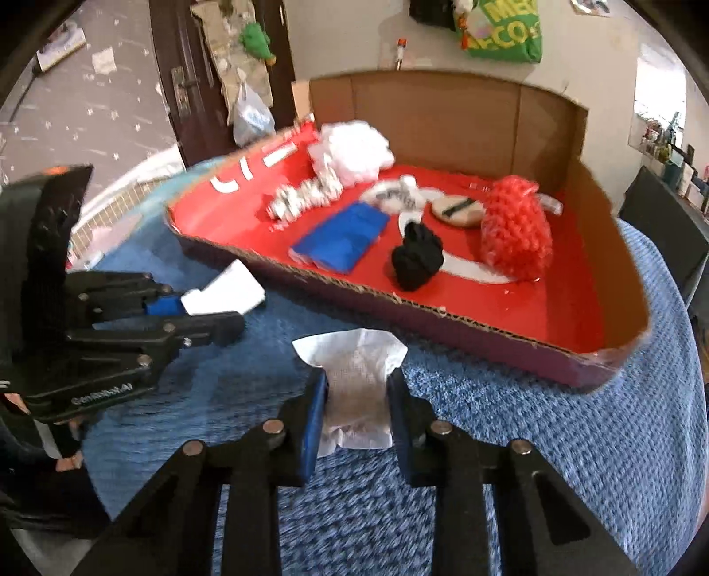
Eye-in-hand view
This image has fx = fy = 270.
Depth estimate for point (483, 178), please.
(A) 64 mm (B) 134 mm (C) 283 mm (D) 596 mm
Answer: (C) 283 mm
How far does the white pouch @ (355, 381) lie from the point of view of this shot?
(A) 174 mm (B) 105 mm
Answer: (B) 105 mm
How far does the camera sit from point (299, 203)?
(A) 544 mm (B) 1195 mm (C) 248 mm (D) 2626 mm
Answer: (C) 248 mm
how far away is point (479, 194) from the camera in this shot
(A) 265 mm (B) 481 mm
Answer: (A) 265 mm
Please tell me the depth of point (190, 267) as seen from the camera.
(A) 144 mm (B) 228 mm (C) 574 mm (D) 362 mm
Answer: (B) 228 mm
So how far away from us is point (333, 444) in this picture?
(A) 310 mm (B) 112 mm (C) 517 mm (D) 186 mm
Answer: (B) 112 mm
More than 200 mm between the camera and point (265, 162)?
(A) No (B) Yes
Answer: (B) Yes
Range to point (338, 390)?
(A) 69 mm (B) 107 mm
Answer: (B) 107 mm
